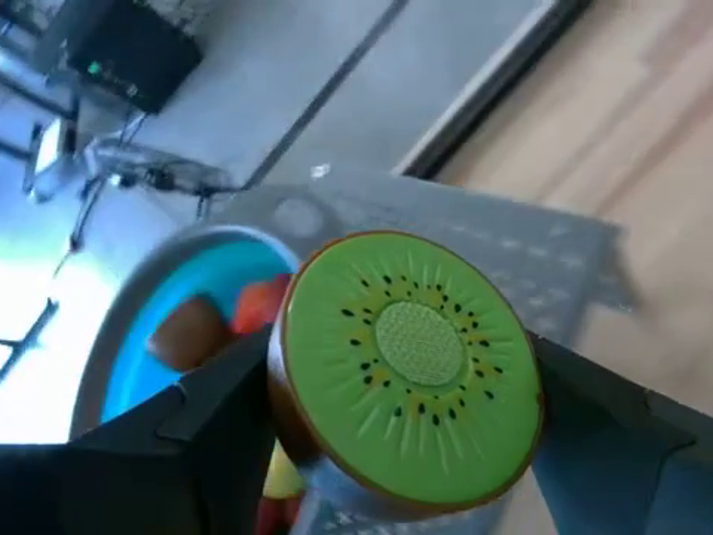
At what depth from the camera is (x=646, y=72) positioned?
367mm

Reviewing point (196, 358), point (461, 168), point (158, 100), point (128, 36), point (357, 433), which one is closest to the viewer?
point (357, 433)

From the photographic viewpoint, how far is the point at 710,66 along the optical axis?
342mm

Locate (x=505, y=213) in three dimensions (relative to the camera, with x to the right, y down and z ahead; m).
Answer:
(0.077, -0.028, 0.248)

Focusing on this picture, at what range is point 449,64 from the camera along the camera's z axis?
162.0 centimetres

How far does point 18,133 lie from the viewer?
3412 mm

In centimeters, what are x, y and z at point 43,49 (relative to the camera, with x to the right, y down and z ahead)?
(-161.1, -112.2, 243.5)

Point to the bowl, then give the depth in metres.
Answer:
(131, 357), 0.305 metres

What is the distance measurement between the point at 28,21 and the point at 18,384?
6.687 ft

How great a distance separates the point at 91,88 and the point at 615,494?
10.517ft

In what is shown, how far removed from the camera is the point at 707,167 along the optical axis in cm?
32.5

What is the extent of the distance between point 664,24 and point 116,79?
283.1 centimetres

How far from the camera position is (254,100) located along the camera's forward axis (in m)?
2.239

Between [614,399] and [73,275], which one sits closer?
[614,399]

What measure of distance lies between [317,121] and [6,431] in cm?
239.6

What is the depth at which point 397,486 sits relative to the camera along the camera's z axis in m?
0.066

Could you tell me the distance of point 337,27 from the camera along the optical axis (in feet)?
6.724

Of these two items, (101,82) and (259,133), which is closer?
(259,133)
